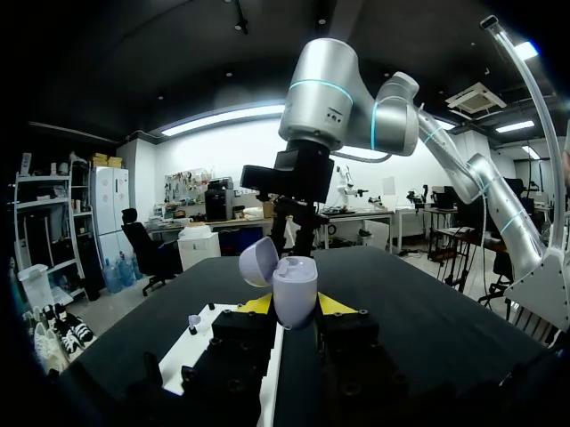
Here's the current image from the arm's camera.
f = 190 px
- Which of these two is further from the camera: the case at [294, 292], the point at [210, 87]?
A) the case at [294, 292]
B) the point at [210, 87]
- B
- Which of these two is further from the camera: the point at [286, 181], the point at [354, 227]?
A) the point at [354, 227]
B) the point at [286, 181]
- A
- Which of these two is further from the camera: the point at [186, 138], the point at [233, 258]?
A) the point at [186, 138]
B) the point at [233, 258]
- A
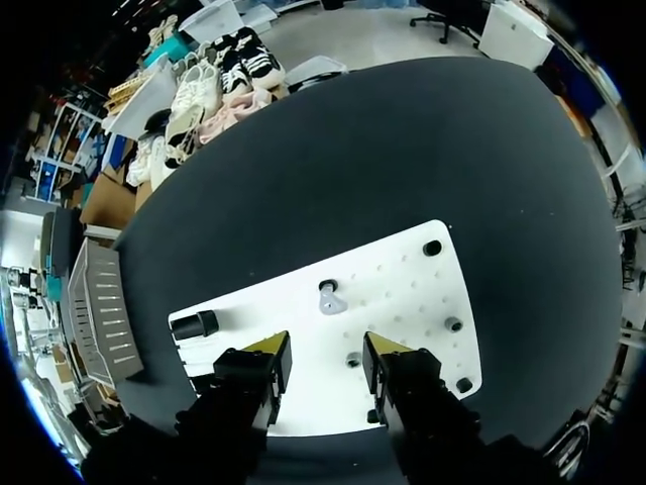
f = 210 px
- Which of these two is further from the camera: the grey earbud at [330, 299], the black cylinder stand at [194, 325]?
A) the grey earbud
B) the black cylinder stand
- B
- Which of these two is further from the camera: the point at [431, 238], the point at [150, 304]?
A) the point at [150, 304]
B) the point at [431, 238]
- A
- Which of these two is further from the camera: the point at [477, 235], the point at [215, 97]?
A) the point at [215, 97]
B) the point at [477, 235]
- A
